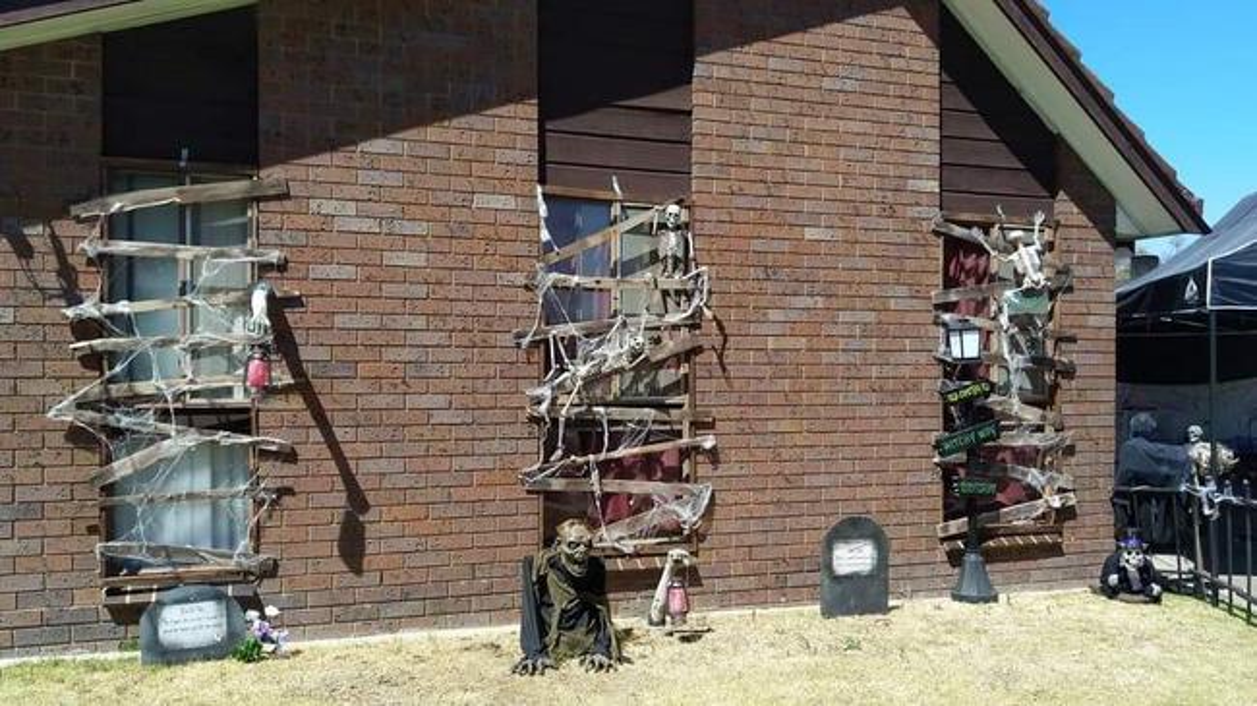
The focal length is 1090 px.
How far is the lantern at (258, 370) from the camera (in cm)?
618.0
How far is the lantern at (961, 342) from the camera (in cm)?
807.8
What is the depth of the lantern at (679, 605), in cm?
694.1
